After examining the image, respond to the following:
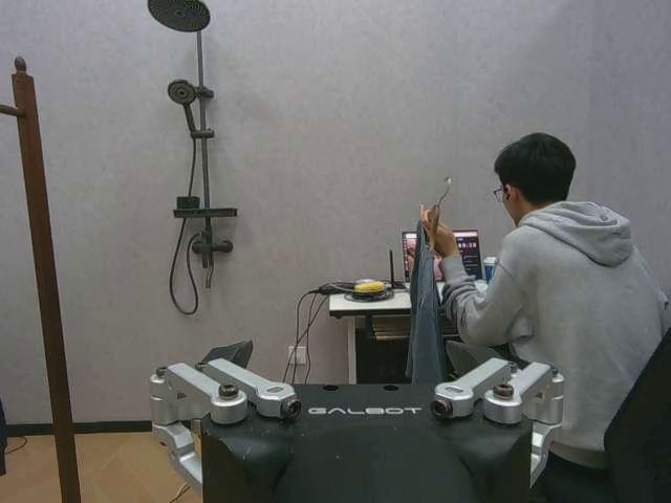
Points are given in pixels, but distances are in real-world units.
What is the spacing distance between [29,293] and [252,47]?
1.633 metres

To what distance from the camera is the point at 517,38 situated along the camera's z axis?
1.879 metres

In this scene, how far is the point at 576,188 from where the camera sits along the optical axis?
1.917 m

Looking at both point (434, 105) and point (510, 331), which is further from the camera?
point (434, 105)

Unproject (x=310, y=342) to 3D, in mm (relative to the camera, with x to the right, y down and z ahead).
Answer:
(-103, 434, 2034)

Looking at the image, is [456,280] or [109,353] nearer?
[456,280]

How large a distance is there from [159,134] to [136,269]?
664mm

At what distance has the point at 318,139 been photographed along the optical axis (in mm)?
1938

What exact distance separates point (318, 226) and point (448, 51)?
3.312ft

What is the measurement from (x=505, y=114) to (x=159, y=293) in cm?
186.8

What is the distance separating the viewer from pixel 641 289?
96.5 centimetres

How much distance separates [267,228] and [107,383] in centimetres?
114.0

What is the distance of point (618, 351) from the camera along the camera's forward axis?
918mm

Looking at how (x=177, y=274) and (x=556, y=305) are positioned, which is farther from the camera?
(x=177, y=274)

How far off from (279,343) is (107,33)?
168.2 cm

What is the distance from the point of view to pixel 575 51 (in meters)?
1.880

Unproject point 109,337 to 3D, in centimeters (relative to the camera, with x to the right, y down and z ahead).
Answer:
(-111.2, 41.9, 204.5)

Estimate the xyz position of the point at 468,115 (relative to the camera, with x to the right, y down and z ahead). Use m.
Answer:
(0.638, -0.650, 1.918)

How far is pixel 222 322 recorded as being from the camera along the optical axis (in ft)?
6.664

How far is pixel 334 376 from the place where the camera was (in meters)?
2.039

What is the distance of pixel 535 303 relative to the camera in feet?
3.263
